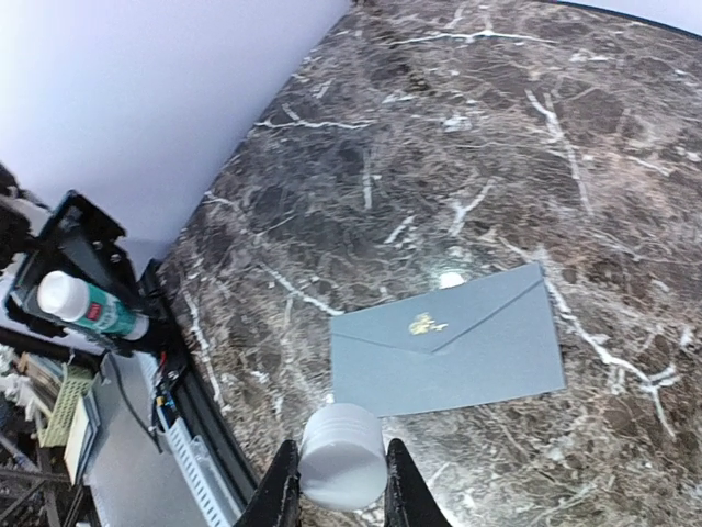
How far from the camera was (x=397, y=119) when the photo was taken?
0.451 metres

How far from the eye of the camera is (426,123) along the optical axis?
16.59 inches

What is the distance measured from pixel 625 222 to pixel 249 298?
0.444m

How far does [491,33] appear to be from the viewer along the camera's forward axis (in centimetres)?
40.8

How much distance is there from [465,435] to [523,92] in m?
0.355

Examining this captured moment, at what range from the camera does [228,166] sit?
0.660m

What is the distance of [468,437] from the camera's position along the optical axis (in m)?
0.278

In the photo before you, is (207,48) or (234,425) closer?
(234,425)

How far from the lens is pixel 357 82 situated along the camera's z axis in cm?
52.6

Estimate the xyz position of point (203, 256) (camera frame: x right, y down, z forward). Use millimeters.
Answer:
(-229, -14, 602)

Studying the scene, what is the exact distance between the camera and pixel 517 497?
0.235m

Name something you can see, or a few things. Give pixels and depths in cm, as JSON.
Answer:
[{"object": "small white cap", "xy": [343, 457], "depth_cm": 8.3}]

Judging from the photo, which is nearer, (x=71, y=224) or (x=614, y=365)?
(x=71, y=224)

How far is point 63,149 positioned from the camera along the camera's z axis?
1.661 ft

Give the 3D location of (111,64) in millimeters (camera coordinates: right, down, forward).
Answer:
(-388, -339, 493)

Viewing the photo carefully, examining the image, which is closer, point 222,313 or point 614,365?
point 614,365

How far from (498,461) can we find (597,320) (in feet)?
0.452

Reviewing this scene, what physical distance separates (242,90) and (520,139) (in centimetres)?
53.4
